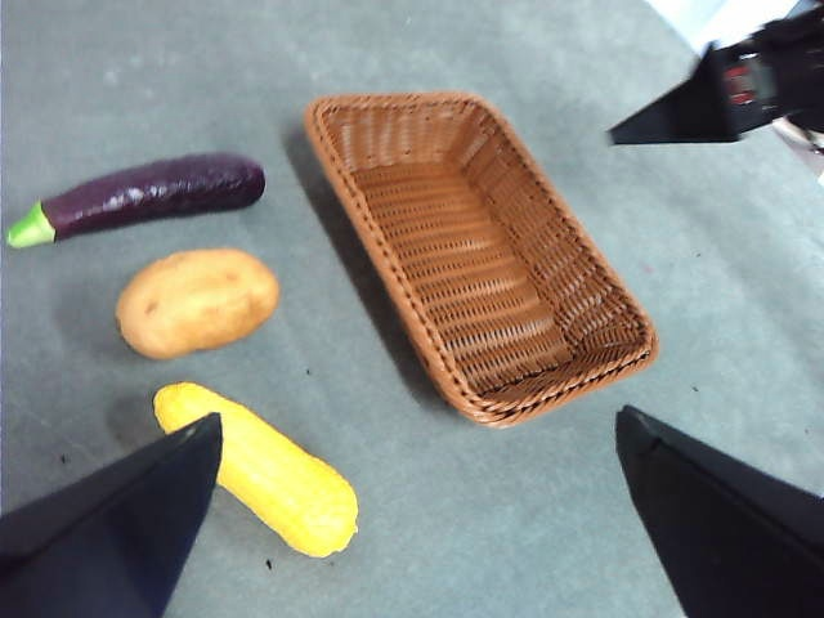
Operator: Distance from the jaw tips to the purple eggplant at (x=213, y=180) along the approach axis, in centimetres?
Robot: 30.7 centimetres.
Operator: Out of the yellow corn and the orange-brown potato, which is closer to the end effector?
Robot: The yellow corn.
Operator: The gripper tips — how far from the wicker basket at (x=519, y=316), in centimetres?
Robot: 36.4 centimetres.
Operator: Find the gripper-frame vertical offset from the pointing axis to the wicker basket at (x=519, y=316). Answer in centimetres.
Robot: 10.3 centimetres down.
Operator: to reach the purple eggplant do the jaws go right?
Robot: No.
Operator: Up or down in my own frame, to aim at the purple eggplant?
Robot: Up.
